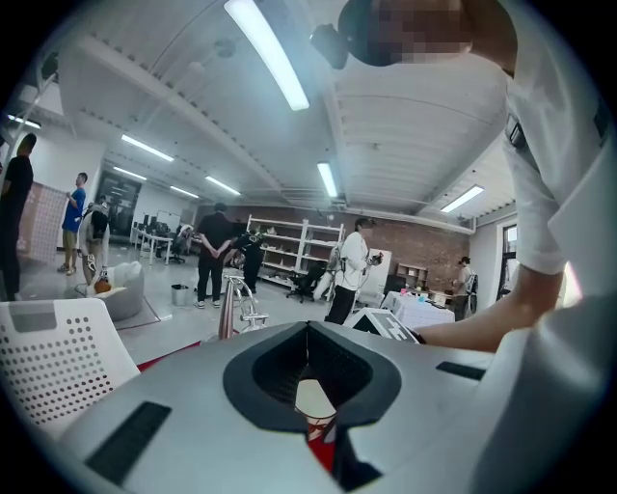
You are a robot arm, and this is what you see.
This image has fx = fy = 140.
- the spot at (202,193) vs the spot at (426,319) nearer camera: the spot at (426,319)
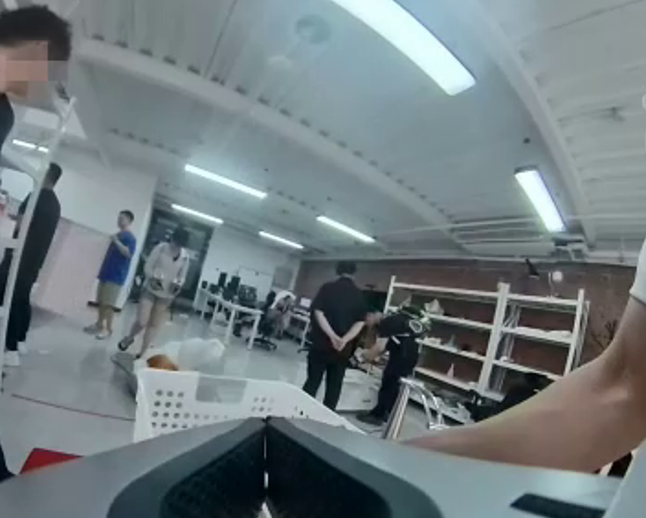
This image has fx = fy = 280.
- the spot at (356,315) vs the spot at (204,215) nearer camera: the spot at (356,315)
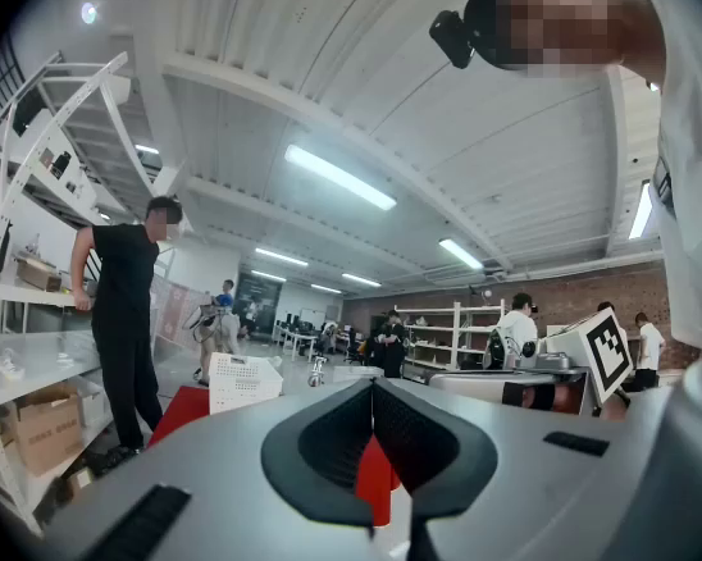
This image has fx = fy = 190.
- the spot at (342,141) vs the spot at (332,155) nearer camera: the spot at (342,141)
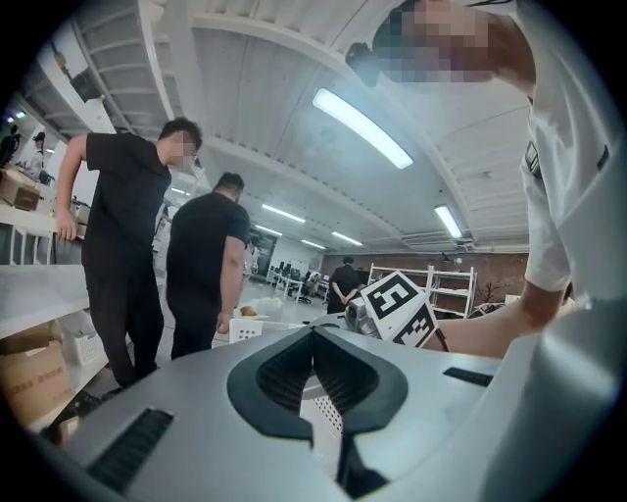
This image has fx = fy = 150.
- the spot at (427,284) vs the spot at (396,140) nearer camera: the spot at (396,140)
